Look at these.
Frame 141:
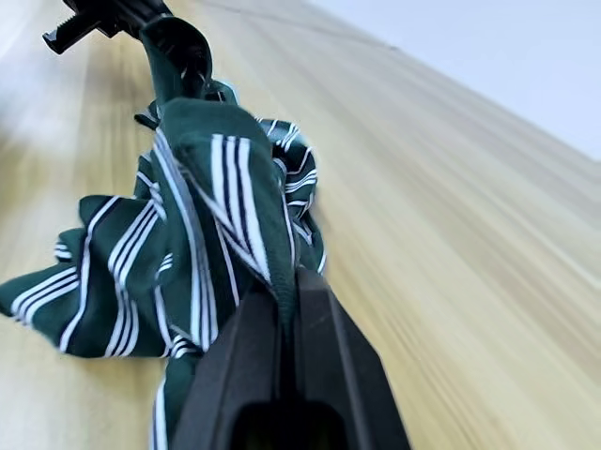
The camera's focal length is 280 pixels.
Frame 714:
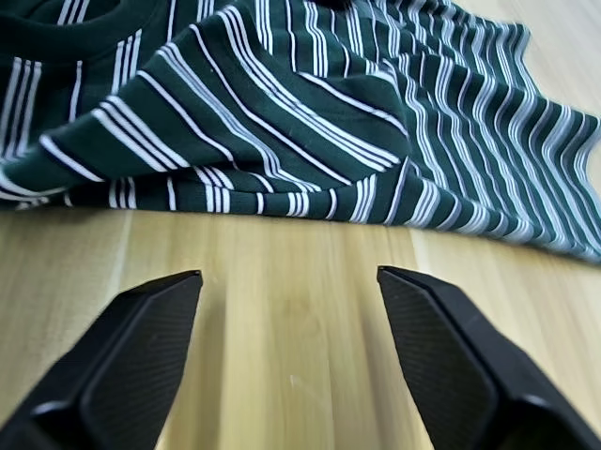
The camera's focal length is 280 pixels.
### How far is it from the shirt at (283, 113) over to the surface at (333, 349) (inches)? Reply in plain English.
Roughly 4.8 inches in a straight line.

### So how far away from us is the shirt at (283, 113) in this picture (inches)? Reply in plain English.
It's roughly 6.0 inches from the lens.

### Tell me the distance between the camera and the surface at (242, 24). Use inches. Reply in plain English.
About 5.2 inches.

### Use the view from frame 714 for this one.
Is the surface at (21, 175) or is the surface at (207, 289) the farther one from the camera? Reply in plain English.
the surface at (207, 289)

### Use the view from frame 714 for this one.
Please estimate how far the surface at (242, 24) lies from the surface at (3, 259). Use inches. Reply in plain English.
I get 5.5 inches.

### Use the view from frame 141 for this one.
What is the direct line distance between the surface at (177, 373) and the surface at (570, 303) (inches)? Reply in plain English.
It comes to 11.2 inches.

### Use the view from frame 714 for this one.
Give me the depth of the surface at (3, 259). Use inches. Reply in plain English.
It's about 4.1 inches away.

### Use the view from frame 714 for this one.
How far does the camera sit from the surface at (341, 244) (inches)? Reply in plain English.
That's 5.7 inches.

